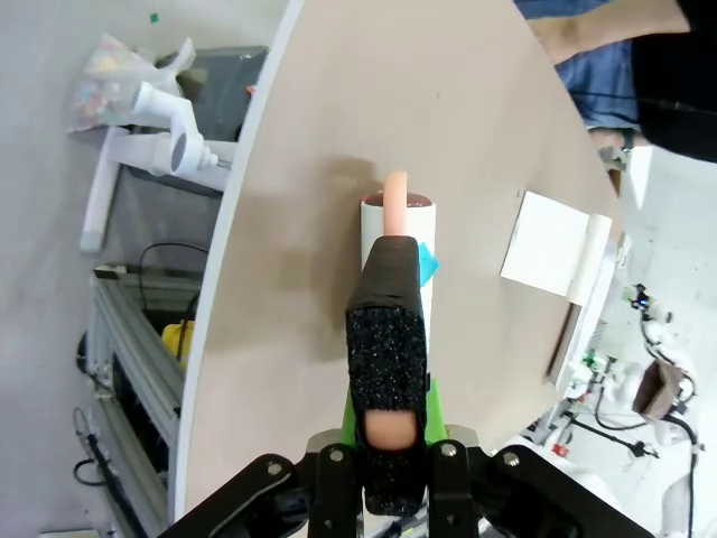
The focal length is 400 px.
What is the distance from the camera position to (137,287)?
0.854 meters

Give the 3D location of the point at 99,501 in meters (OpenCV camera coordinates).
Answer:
(-0.880, 0.690, 0.997)

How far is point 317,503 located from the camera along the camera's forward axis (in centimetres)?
8.5

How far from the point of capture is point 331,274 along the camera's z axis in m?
0.256

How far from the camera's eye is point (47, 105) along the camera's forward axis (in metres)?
0.630

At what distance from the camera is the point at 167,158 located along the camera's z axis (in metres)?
0.489

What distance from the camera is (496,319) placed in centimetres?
48.6

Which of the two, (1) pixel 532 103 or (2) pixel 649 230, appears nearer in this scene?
(1) pixel 532 103

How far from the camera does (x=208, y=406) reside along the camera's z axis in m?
0.218

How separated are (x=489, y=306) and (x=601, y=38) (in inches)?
16.71

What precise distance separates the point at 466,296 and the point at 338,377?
0.570 feet

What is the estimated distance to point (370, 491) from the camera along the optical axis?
4.33 inches

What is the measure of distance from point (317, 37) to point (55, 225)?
89.5 centimetres

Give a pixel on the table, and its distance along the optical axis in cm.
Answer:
[448, 101], 28.2 cm

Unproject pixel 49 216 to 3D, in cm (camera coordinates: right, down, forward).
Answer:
(-73.4, -17.2, 72.5)

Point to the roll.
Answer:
(421, 226)

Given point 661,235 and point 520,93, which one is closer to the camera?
point 520,93

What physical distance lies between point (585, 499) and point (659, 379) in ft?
3.274
